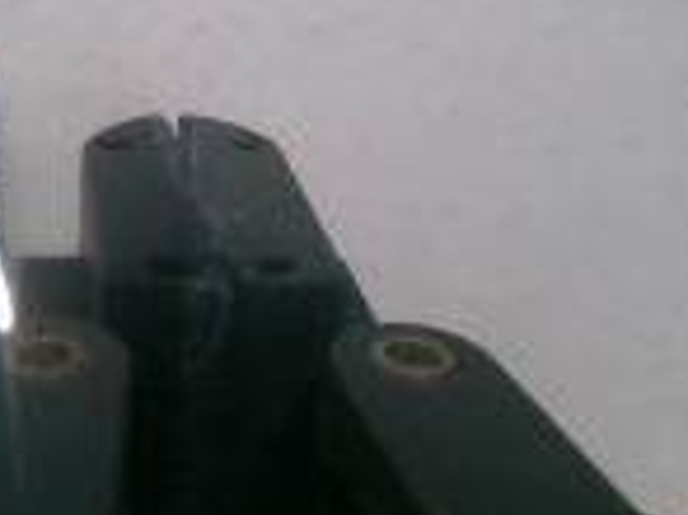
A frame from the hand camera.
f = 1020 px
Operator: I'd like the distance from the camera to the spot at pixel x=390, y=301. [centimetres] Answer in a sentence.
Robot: The spot at pixel x=390, y=301 is at a depth of 11.7 centimetres.
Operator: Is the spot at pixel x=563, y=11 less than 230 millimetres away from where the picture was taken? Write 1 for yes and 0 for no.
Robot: 1
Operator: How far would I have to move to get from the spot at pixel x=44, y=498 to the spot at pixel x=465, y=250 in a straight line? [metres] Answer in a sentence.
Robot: The spot at pixel x=465, y=250 lies at a distance from the spot at pixel x=44, y=498 of about 0.069 metres.
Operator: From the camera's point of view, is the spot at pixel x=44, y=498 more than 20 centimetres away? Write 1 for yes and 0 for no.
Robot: 0
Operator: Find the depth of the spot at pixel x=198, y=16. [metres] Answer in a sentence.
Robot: The estimated depth of the spot at pixel x=198, y=16 from the camera is 0.115 metres.
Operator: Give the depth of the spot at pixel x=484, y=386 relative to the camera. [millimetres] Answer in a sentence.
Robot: The distance between the lens and the spot at pixel x=484, y=386 is 81 millimetres.
